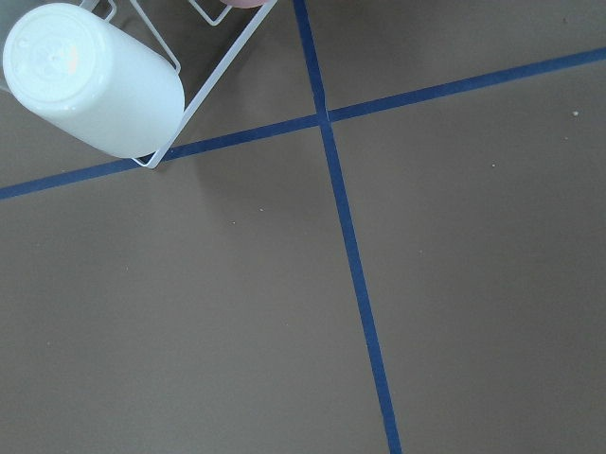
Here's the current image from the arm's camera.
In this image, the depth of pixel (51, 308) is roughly 0.389 m.
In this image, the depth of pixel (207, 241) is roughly 0.377 m.
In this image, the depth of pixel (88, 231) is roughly 0.385 m.
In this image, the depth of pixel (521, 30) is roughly 0.355 m.
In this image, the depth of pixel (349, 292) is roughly 0.369 m.
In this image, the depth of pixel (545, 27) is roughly 0.353 m.
